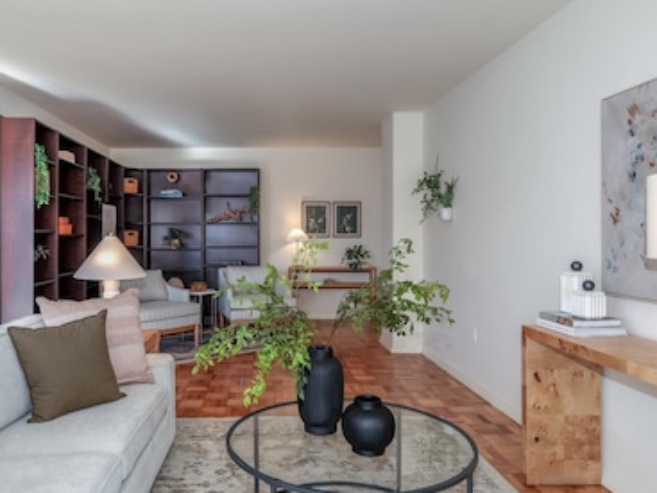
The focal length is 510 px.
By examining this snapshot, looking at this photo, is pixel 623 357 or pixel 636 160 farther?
pixel 636 160

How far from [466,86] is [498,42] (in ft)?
2.66

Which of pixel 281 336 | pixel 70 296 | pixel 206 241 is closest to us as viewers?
pixel 281 336

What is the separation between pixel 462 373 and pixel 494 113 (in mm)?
2062

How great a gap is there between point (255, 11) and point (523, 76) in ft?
5.76

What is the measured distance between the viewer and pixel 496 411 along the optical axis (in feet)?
12.0

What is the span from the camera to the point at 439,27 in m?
3.16

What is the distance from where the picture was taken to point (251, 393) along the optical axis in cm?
176

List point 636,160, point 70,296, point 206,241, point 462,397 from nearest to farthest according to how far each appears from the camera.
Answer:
1. point 636,160
2. point 462,397
3. point 70,296
4. point 206,241

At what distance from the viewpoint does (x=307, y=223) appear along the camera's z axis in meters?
7.23

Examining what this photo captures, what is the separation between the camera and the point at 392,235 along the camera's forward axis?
17.5 feet

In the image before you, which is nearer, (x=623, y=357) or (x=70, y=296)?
(x=623, y=357)

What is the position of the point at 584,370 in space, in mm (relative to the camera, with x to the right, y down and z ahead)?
(1203, 588, 2605)

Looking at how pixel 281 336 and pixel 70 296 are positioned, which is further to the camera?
pixel 70 296

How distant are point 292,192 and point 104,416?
545 centimetres

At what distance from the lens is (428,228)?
520 centimetres

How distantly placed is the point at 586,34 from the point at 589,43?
0.06m

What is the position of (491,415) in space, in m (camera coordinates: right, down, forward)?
(1.07, 1.12, 3.58)

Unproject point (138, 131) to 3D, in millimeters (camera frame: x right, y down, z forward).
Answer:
(-2259, -1359, 5859)

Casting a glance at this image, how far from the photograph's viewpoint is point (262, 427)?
7.08 feet

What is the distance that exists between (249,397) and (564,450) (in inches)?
67.3

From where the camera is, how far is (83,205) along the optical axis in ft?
15.8

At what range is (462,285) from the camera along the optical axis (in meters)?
4.39
